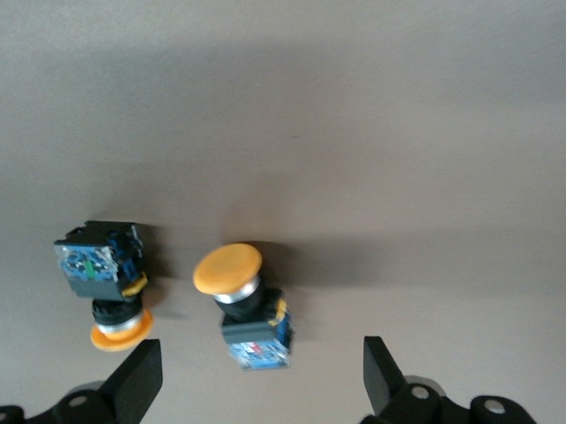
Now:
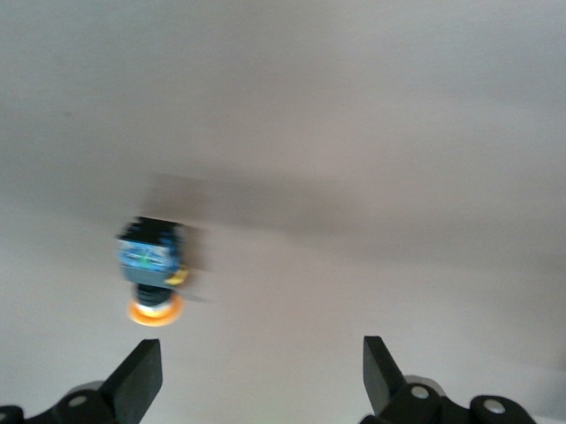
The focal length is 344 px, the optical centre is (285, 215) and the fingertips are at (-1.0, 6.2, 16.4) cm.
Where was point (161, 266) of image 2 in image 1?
[109, 272]
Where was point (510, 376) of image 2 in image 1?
out of view
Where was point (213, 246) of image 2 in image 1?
[175, 246]
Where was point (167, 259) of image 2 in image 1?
[115, 263]
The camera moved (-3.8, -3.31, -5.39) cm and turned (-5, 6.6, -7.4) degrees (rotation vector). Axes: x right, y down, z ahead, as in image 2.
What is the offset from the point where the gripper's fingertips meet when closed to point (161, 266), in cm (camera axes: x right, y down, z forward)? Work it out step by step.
Match in image 1: (109, 272)
Lens distortion: small
Corrected for the turn = (109, 272) rotated by (5, -6.6, 7.4) degrees = (53, 217)
Parallax in x = 53 - 161 = -108 px
Pixels from centre = 53 - 285 = -232 px
Depth = (focal length * move right - pixels from centre * move ahead) / parallax = (344 * (-3.8) - (-232) * (-5.39)) / (-108) = (-1307.2 - 1250.48) / (-108) = -2557.68 / (-108) = 23.7 cm
Right of the camera = (x - centre x) * depth / focal length = (161 - 285) * 23.7 / 344 = -8.5 cm
Down from the camera = (y - centre y) * depth / focal length = (266 - 215) * 23.7 / 344 = 3.5 cm
From the fingertips = (right, down, depth) - fingertips = (-8.5, 3.5, 23.7) - (-1.0, 6.2, 16.4) = (-7.5, -2.7, 7.3) cm
Between the fingers? no
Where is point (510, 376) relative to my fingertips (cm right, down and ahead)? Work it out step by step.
Match in image 1: out of view, so can't triangulate
Depth by eye ~ 29.5 cm
Right of the camera ~ 19.5 cm
Down from the camera ~ 14.0 cm
From the fingertips = (right, down, depth) - fingertips = (19.5, 14.0, 29.5) - (-1.0, 6.2, 16.4) = (20.5, 7.8, 13.1) cm
Between the fingers? no
